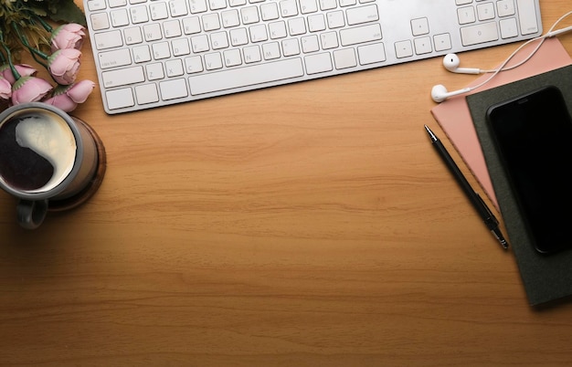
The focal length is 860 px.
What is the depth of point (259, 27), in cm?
81.9
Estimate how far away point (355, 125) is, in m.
0.832
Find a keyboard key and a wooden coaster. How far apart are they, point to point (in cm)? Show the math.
Keyboard key: at (246, 76), depth ~ 82.2 cm
Wooden coaster: at (92, 182), depth ~ 82.4 cm
Gap across the image ~ 17.8 cm
Depth gap = 82.4 - 82.2 = 0.2 cm
Total distance = sqrt(gap across the image**2 + depth gap**2) = sqrt(17.8**2 + 0.2**2) = 17.8 cm
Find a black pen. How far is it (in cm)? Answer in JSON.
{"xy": [469, 190], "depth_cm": 82.4}
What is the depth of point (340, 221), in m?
0.832
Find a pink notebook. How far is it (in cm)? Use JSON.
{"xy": [462, 119], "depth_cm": 83.3}
